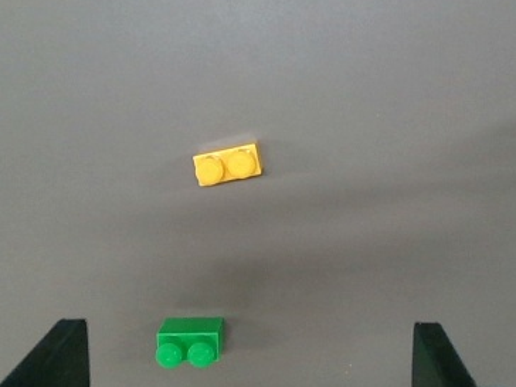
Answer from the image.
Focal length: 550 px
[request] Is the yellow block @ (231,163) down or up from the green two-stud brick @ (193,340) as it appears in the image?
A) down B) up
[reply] B
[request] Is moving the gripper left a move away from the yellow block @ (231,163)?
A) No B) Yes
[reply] A
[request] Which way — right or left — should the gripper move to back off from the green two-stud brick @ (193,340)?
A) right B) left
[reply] A
